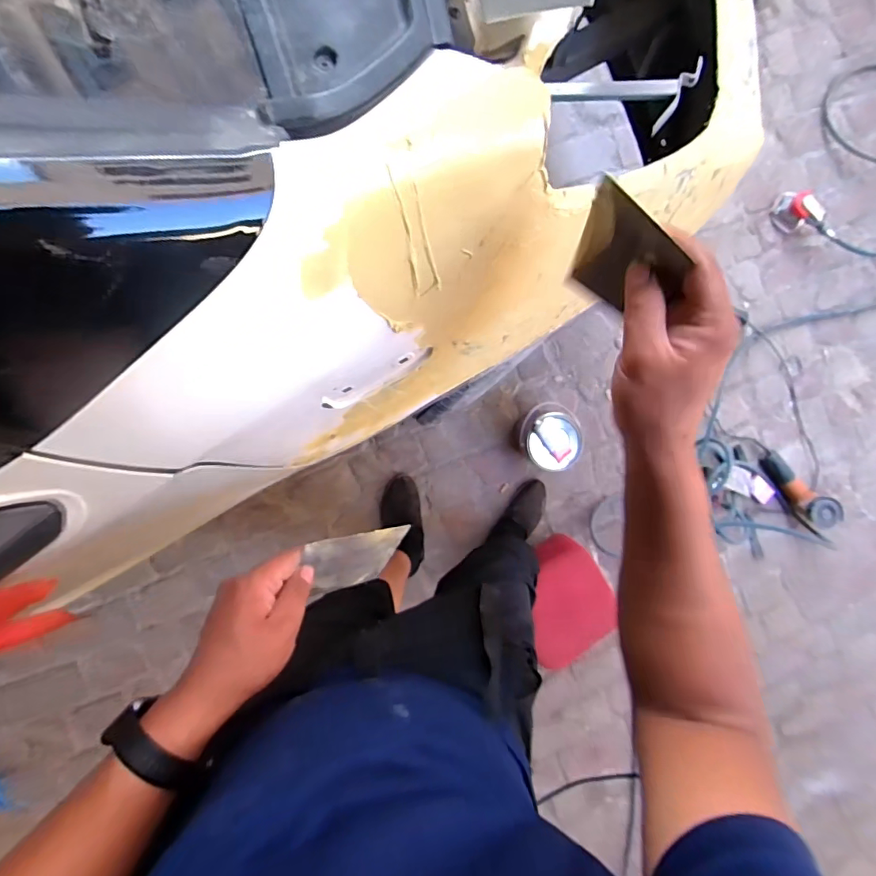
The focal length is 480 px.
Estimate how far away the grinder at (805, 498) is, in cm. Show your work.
Endpoints: (759, 462), (839, 524)
Physical size ~ 31.8 cm
Apparent size = sqrt((839 - 759)**2 + (524 - 462)**2) = 101 px
Distance from the camera = focal length * physical size / apparent size = 480 * 31.8 / 101 = 151.1 cm
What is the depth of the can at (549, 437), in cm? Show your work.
Endpoints: (518, 441), (582, 441)
Physical size ~ 17.5 cm
Apparent size = 582 - 518 = 64 px
Distance from the camera = focal length * physical size / apparent size = 480 * 17.5 / 64 = 131.2 cm
